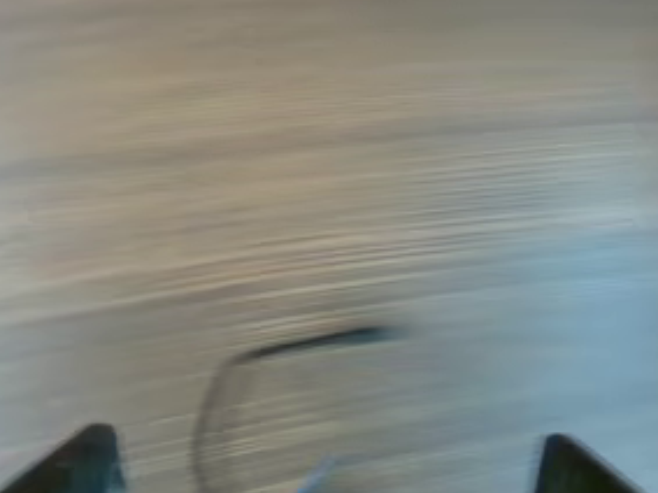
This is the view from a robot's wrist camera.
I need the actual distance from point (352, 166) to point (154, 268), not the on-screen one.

Just about 0.092 meters.

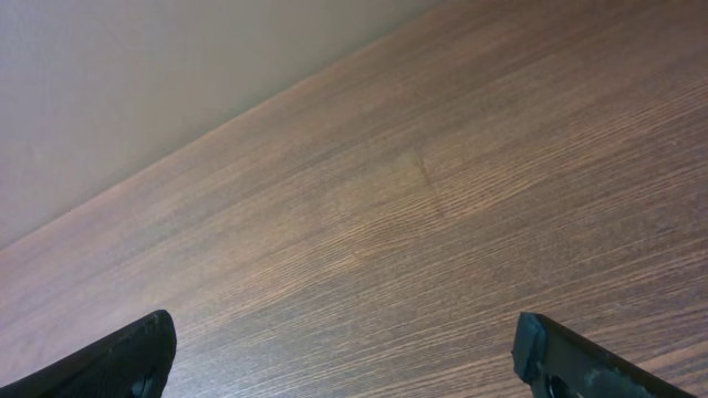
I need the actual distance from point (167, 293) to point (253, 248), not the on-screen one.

Just about 0.100 meters.

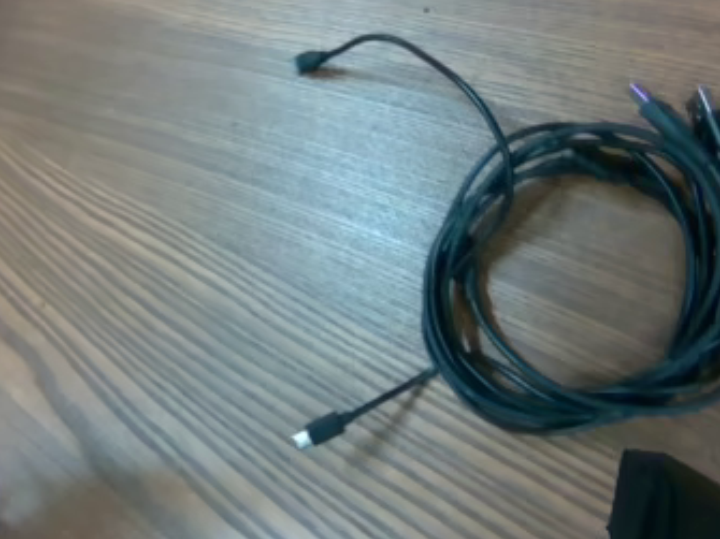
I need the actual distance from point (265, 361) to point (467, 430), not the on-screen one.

Just about 0.111 meters.

